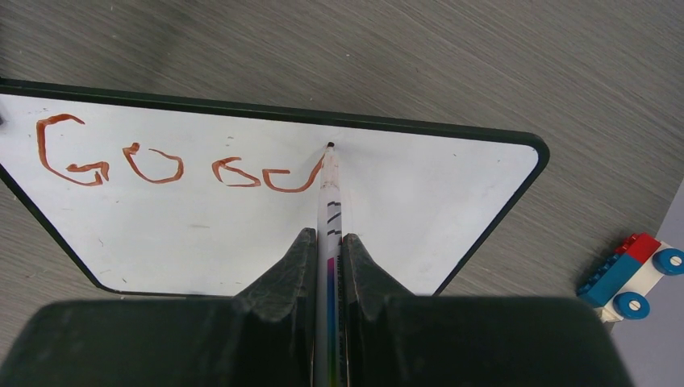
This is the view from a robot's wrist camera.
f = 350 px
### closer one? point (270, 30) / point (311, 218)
point (311, 218)

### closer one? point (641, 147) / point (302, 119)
point (302, 119)

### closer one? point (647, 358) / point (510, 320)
point (510, 320)

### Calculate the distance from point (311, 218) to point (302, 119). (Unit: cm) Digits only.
7.8

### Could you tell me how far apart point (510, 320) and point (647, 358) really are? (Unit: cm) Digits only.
52.3

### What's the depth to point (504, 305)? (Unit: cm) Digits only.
3.4

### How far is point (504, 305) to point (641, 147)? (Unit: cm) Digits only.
50.7

